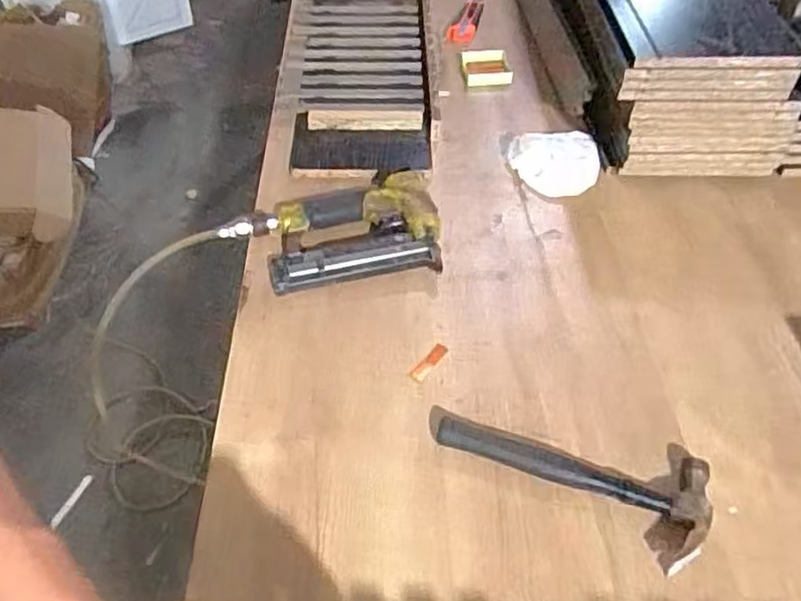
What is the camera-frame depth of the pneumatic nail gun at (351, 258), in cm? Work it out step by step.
Opposite edges: (269, 260), (440, 236)
Actual span parallel to the image plane: about 19.1 cm
Apparent span = sqrt((440 - 269)^2 + (260 - 236)^2) = 173 px
Focal length: about 670 px
Depth = focal length * actual span / apparent span = 670 * 19.1 / 173 = 74.0 cm
